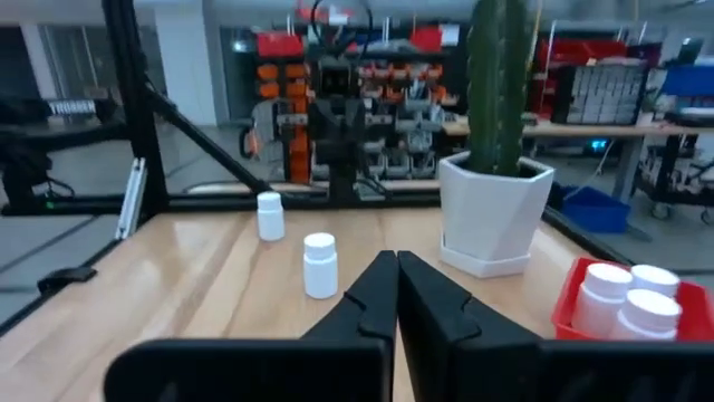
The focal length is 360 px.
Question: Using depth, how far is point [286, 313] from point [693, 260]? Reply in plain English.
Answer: Approximately 2.7 m.

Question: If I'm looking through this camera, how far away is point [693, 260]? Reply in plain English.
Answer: Roughly 2.1 m.

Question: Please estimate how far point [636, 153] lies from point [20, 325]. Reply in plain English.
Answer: My estimate is 3.4 m.

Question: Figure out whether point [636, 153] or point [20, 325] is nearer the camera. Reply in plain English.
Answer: Point [20, 325], by the look of it.

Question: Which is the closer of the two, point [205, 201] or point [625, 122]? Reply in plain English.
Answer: Point [205, 201] is the nearer one.

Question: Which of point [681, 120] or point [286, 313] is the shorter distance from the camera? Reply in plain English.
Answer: It looks like point [286, 313] is nearer.

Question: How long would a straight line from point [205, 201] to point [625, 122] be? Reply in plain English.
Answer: Around 2.7 m.

